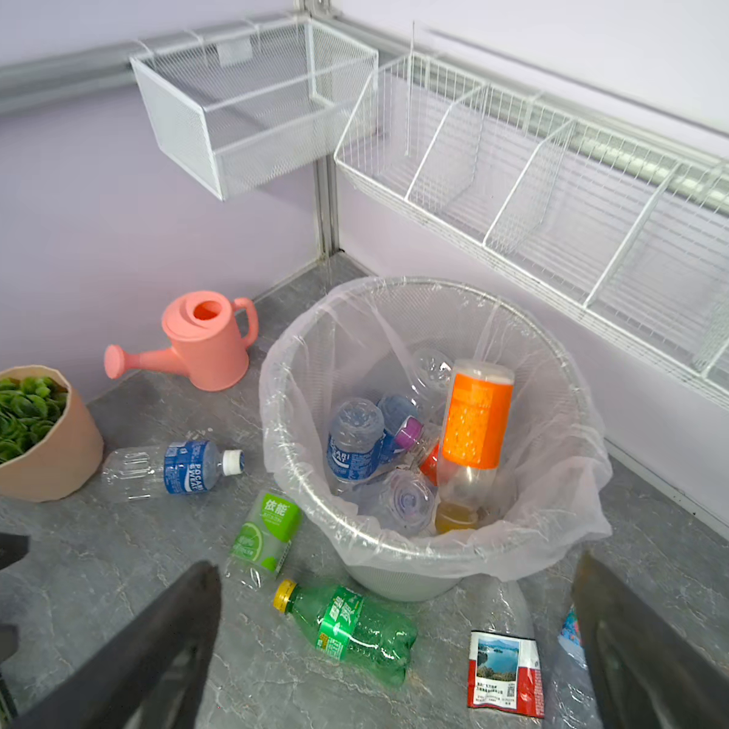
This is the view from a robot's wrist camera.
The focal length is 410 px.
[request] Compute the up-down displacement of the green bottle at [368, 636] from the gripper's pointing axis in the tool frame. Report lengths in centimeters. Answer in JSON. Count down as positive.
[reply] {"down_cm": 35.6}
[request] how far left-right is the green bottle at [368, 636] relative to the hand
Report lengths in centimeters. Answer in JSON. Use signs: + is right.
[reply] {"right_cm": -2.9}
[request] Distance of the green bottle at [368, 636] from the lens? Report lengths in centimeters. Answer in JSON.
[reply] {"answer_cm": 43.4}
